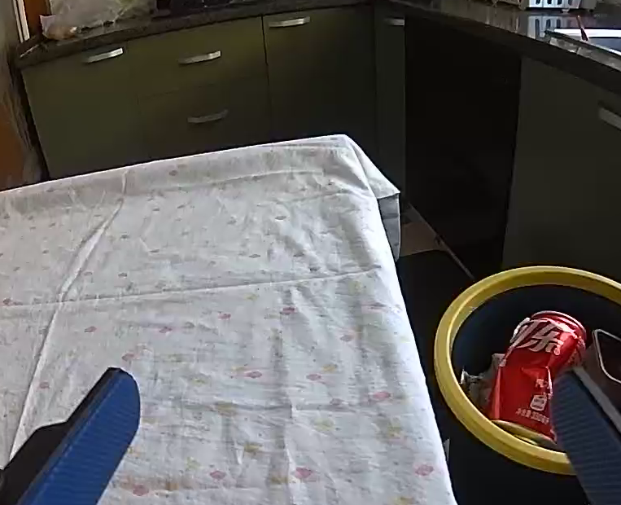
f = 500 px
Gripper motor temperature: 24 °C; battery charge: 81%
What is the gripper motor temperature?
The gripper motor temperature is 24 °C.
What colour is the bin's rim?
The bin's rim is yellow.
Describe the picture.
A gripper's blue fingers reach into a kitchen view with a cloth-covered table, dark cabinets and a bin holding a dented drink can.
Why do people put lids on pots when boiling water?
A lid traps heat, so the water boils sooner.
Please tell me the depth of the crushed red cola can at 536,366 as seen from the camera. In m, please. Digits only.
0.349
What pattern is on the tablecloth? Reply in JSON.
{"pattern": "small scattered floral-like motifs"}
